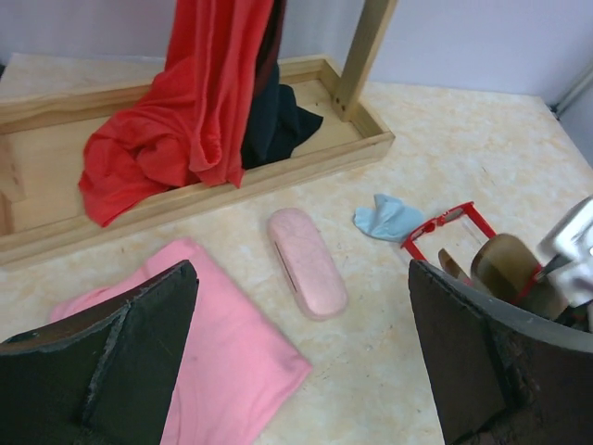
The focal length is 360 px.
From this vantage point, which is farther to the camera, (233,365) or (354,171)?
(354,171)

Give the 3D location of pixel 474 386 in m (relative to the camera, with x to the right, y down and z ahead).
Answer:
(0.045, 0.042, 0.092)

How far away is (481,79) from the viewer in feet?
2.64

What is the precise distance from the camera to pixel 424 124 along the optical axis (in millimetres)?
718

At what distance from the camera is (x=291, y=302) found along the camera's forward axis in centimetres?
46.7

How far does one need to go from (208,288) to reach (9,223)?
0.26 meters

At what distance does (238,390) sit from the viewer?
0.38 metres

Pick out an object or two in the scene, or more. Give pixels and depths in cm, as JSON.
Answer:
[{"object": "small light blue cloth", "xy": [387, 219], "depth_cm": 54.1}, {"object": "red sunglasses", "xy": [479, 219], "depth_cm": 57.0}, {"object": "pink cloth", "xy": [222, 352], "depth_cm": 39.3}, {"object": "brown case", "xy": [505, 268], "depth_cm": 32.1}, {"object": "closed pink case", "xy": [306, 264], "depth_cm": 45.7}]

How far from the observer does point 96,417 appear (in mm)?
78

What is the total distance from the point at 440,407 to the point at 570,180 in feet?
2.59

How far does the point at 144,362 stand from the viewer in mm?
101

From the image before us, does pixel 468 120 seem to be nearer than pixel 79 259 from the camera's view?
No

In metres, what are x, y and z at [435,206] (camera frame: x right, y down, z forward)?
(0.226, -0.028, 0.606)

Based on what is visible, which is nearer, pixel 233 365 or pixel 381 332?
pixel 233 365

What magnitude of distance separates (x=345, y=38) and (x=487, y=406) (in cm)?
72.1

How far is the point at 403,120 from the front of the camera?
71.4 centimetres

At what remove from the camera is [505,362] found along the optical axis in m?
0.08

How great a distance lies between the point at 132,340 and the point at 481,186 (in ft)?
2.23
